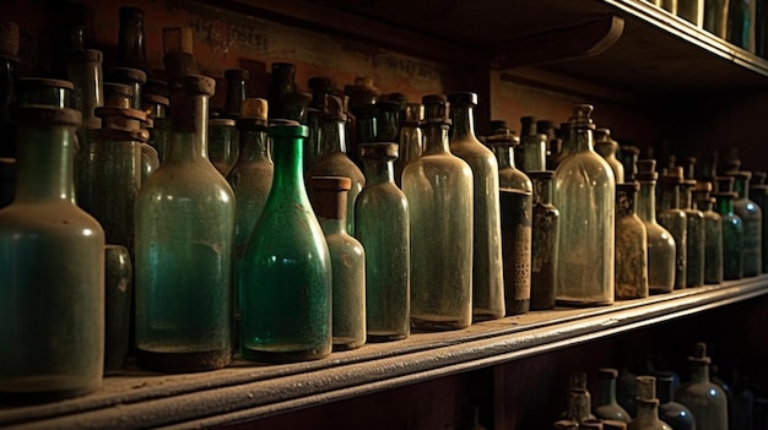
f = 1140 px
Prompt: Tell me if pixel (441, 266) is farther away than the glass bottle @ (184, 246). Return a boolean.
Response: true

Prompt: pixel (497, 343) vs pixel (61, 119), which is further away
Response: pixel (497, 343)

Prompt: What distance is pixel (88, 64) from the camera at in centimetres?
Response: approximately 104 centimetres

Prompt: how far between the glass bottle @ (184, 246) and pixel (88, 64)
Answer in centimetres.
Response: approximately 21 centimetres

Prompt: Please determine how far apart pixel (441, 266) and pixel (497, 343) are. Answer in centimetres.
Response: approximately 10 centimetres

